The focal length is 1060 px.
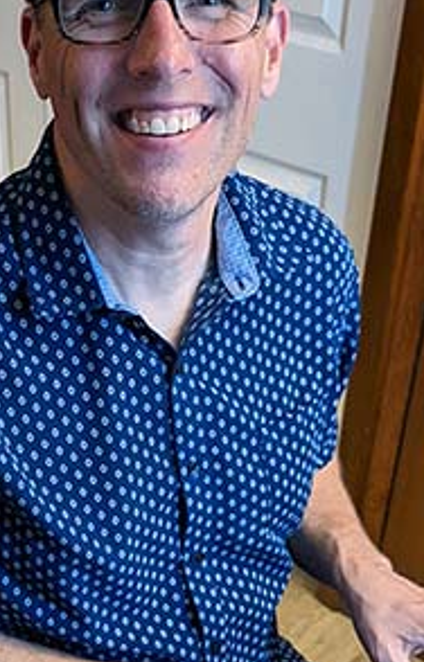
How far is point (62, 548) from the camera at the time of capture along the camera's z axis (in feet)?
2.78

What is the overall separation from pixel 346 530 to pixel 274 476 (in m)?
0.16

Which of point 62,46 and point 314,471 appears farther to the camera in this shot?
point 314,471

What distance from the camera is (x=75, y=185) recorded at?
0.89 meters

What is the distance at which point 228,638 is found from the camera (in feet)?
3.25

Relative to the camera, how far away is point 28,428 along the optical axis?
2.73 feet

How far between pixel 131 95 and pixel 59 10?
0.08m

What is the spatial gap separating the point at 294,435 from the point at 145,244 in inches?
9.8

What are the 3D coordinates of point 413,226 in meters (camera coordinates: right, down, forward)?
(0.31, -0.16, 1.66)

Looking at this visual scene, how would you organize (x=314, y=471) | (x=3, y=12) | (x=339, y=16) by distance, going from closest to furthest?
(x=314, y=471) → (x=339, y=16) → (x=3, y=12)

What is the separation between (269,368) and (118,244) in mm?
192

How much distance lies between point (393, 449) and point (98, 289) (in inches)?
43.4

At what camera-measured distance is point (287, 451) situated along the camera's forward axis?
39.8 inches

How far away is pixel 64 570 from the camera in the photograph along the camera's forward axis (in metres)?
0.86

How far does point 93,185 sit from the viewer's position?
2.89ft

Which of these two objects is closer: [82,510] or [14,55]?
[82,510]

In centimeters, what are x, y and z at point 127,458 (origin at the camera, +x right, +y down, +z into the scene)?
(-7, 11, 87)

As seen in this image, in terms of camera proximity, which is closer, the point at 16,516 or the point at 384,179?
the point at 16,516

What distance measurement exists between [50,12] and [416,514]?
50.4 inches

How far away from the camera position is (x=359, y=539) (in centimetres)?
110

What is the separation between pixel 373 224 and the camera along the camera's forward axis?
67.0 inches

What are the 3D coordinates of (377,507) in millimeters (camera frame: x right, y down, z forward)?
(305, 325, 1919)

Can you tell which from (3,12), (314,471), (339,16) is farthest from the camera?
(3,12)
